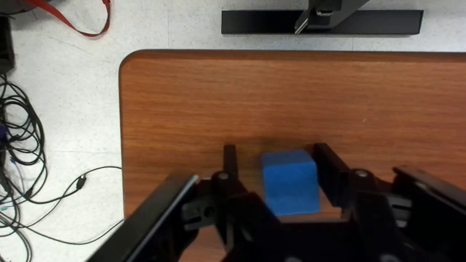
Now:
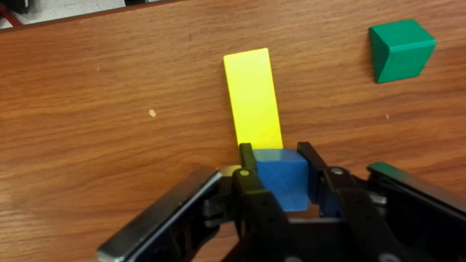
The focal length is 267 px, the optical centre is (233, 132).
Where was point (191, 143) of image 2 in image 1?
hidden
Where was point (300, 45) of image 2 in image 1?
out of view
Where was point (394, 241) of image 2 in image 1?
on the gripper
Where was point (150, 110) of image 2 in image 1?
hidden
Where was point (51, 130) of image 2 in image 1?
hidden
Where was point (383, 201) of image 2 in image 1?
on the gripper
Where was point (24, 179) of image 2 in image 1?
hidden
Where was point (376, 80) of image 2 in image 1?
out of view
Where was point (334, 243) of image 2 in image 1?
on the gripper
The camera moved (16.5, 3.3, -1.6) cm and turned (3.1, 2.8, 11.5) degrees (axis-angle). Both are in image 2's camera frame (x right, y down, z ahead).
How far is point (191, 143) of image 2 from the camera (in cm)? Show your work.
Same point in image 1: hidden, so can't triangulate
Depth ~ 20.0 cm
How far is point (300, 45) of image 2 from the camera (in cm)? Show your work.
Same point in image 1: out of view, so can't triangulate
Depth ~ 19.3 cm
